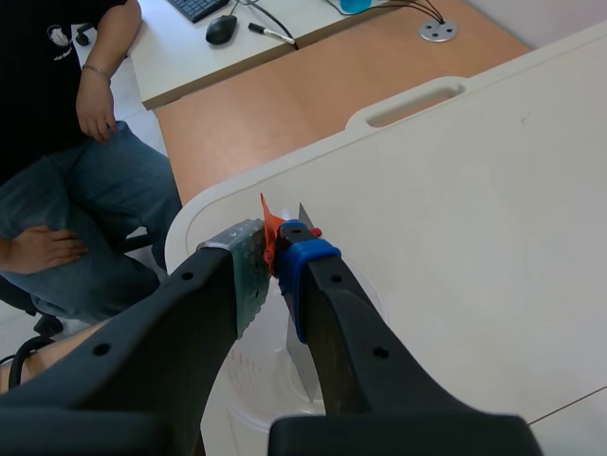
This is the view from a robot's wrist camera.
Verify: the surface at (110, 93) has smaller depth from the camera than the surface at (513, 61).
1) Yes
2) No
2) No
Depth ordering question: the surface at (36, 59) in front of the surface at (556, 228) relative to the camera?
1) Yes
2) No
2) No
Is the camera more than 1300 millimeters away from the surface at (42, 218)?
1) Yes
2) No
2) No
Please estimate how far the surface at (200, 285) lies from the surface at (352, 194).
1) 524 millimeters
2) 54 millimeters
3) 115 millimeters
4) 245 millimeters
4) 245 millimeters
